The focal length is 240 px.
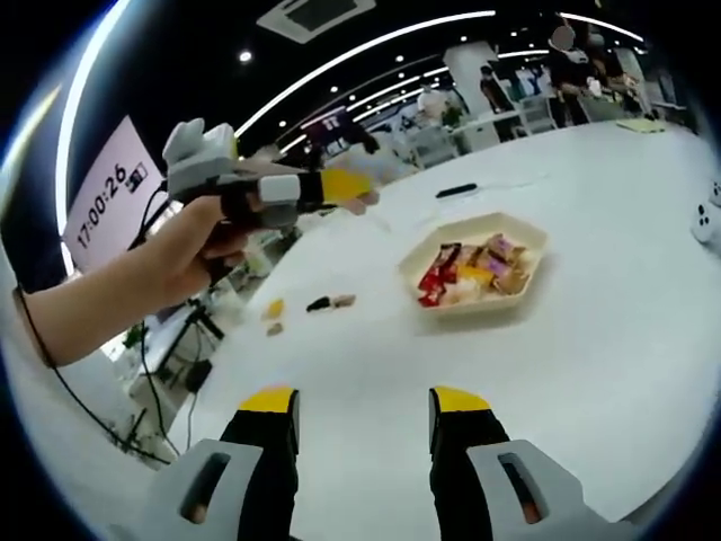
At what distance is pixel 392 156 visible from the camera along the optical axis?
141.3cm

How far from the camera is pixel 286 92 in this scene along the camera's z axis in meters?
2.885

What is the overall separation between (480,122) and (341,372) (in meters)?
3.028

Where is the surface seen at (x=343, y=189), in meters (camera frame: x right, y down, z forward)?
(-0.018, -0.076, 0.192)

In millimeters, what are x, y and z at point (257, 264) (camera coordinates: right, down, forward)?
(-1778, -249, 3689)

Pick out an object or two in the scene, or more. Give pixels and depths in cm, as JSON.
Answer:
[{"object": "beige hexagonal container", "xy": [522, 237], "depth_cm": 27.7}]

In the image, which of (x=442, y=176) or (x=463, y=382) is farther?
(x=442, y=176)

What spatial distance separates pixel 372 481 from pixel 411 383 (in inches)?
4.16

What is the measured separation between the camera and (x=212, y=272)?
188mm

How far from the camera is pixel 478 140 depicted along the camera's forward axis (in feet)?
7.015

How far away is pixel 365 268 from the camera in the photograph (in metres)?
0.473

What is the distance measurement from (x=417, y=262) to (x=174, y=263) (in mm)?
317

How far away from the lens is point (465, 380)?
0.622 ft

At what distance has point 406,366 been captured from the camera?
9.41 inches

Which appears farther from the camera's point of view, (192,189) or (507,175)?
(507,175)

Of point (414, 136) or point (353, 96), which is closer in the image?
point (414, 136)

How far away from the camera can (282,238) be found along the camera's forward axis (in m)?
3.735

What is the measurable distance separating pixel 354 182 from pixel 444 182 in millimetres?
620
